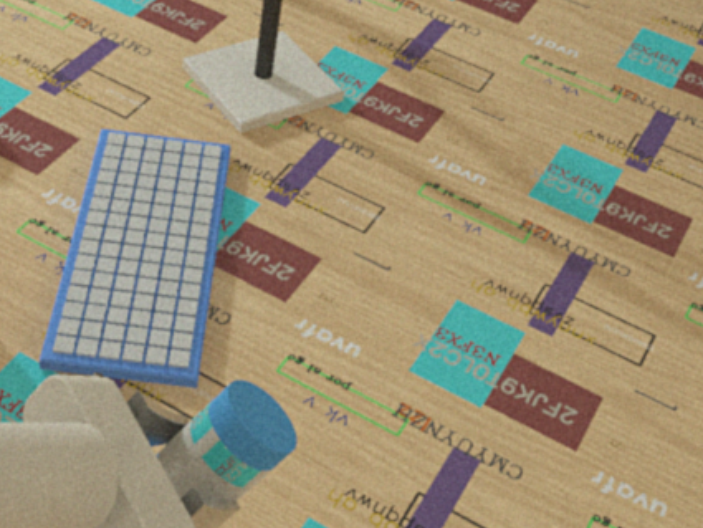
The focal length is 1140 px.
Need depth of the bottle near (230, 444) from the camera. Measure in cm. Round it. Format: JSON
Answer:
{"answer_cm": 56}
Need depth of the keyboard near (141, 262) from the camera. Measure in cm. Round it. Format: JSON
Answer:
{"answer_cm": 100}
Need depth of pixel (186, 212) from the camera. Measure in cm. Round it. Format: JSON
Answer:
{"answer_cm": 105}
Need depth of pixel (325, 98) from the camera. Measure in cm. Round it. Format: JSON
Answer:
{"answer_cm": 121}
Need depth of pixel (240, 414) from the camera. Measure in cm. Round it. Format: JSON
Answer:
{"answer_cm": 56}
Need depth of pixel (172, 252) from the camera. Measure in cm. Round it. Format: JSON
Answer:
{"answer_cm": 101}
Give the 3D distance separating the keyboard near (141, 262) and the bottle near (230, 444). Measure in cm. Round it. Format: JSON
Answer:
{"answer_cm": 47}
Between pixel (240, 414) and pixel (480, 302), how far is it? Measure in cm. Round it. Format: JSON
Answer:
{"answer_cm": 53}
